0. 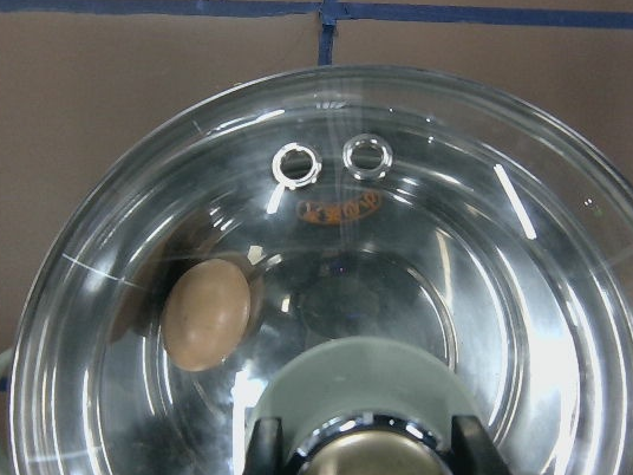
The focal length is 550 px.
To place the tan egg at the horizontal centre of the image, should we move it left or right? Right.
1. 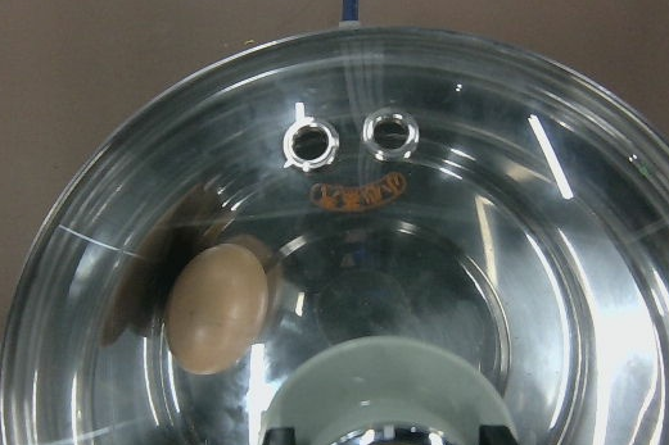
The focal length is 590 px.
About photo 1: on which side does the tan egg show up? Left.
